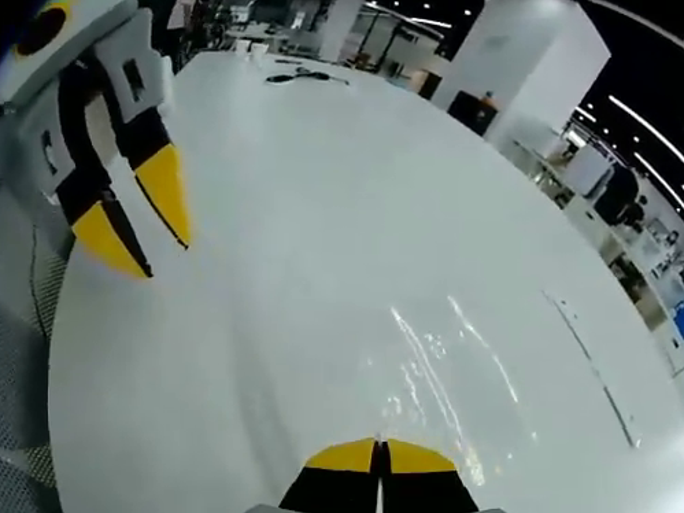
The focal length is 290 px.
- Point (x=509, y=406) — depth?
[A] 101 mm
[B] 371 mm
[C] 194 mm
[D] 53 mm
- C
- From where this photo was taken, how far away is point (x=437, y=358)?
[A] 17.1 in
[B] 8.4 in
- B
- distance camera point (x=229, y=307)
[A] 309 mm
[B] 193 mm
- B
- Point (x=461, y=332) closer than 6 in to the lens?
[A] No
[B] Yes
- A
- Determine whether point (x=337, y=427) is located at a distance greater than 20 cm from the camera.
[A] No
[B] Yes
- A
